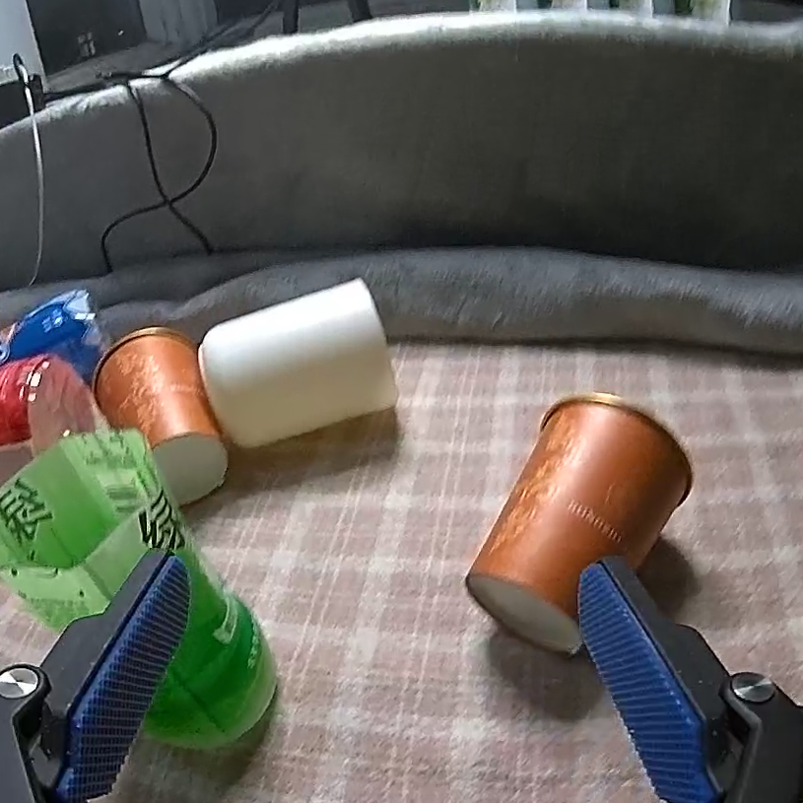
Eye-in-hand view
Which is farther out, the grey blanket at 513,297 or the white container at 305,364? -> The grey blanket.
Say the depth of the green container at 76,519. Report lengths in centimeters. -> Approximately 18.1 centimeters.
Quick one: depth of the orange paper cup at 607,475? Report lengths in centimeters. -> Approximately 21.0 centimeters.
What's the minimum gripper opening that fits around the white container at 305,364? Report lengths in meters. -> Approximately 0.095 meters.
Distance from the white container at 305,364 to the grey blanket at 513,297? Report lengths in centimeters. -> Approximately 14.3 centimeters.
